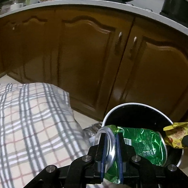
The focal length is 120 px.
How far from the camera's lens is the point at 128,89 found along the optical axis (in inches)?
24.38

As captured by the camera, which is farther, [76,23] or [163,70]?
[76,23]

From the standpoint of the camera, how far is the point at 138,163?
0.066 metres

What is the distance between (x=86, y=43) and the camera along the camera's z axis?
58.7cm

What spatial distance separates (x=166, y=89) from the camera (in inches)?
20.36

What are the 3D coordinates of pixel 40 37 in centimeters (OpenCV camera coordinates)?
(-37.4, -39.1, 68.8)

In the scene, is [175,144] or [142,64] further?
[142,64]

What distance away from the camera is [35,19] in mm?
626

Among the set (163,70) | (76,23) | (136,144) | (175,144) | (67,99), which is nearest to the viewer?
(136,144)

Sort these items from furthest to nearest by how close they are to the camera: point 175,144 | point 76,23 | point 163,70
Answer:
point 76,23 > point 163,70 > point 175,144

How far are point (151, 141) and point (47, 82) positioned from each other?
35.07 inches

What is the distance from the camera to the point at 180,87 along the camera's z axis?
0.474 metres

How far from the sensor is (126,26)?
1.499 ft

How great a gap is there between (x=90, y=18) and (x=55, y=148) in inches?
22.33

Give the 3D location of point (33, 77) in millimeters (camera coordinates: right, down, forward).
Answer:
(-539, -155, 939)

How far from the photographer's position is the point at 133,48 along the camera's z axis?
0.496 meters

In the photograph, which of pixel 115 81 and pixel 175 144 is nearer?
pixel 175 144

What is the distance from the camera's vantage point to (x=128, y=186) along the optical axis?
0.156 m

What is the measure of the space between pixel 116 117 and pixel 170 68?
1.295 feet

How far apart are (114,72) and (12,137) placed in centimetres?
53.6

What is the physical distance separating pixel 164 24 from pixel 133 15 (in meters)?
0.142

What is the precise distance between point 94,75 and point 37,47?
19.30 inches

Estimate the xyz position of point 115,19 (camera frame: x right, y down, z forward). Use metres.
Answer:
(0.084, -0.347, 0.459)
